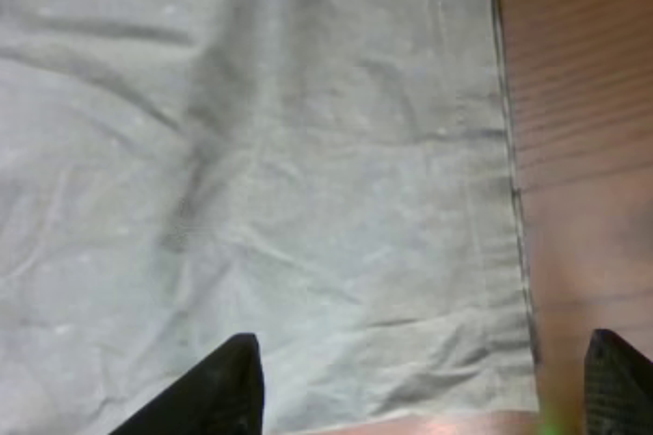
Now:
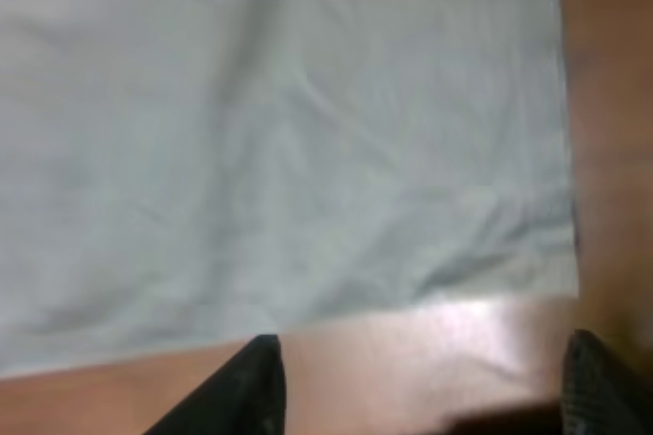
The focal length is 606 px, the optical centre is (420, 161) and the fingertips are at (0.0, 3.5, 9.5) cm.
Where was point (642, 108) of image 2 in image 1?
[593, 258]
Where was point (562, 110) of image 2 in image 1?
[519, 245]
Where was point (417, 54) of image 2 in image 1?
[367, 199]
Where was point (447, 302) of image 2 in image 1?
[409, 418]
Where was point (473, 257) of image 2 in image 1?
[434, 377]
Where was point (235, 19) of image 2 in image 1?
[179, 176]
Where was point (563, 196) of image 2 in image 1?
[522, 322]
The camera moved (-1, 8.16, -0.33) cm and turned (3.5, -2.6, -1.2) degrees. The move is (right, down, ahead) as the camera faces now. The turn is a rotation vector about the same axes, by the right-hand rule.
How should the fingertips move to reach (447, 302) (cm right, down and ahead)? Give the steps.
Match in image 1: (409, 418)
Lens distortion: small
With the camera's turn undone = (409, 418) rotated by (-3.5, 2.6, 1.2) degrees = (431, 463)
Shift in y = 463 - 302 = 161 px
Pixels from centre = 463 - 161 = 302 px
Depth = (focal length × move down - pixels from centre × move ahead) / shift = (606 × 8.16 - 302 × (-0.33)) / 161 = (4944.96 - (-99.66)) / 161 = 5044.62 / 161 = 31.3 cm
Right of the camera = (x - centre x) × depth / focal length = (447 - 420) × 31.3 / 606 = 1.4 cm
Down from the camera = (y - centre y) × depth / focal length = (302 - 161) × 31.3 / 606 = 7.3 cm
Offset = (right, down, depth) - fingertips = (1.4, 7.3, 31.3) - (0.0, 3.5, 9.5) = (1.4, 3.8, 21.8) cm
Is that point where the fingertips would close? no
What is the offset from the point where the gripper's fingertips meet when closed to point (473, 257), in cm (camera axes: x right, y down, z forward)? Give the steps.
Match in image 1: (434, 377)
Lens distortion: small
With the camera's turn undone = (434, 377) rotated by (-3.5, 2.6, 1.2) degrees = (457, 421)
Shift in y = 421 - 257 = 164 px
Pixels from centre = 421 - 161 = 260 px
Depth = (focal length × move down - pixels from centre × move ahead) / shift = (606 × 8.16 - 260 × (-0.33)) / 164 = (4944.96 - (-85.8)) / 164 = 5030.76 / 164 = 30.7 cm
Right of the camera = (x - centre x) × depth / focal length = (473 - 420) × 30.7 / 606 = 2.7 cm
Down from the camera = (y - centre y) × depth / focal length = (257 - 161) × 30.7 / 606 = 4.9 cm
Offset = (right, down, depth) - fingertips = (2.7, 4.9, 30.7) - (0.0, 3.5, 9.5) = (2.7, 1.4, 21.2) cm
Is that point where the fingertips would close? no
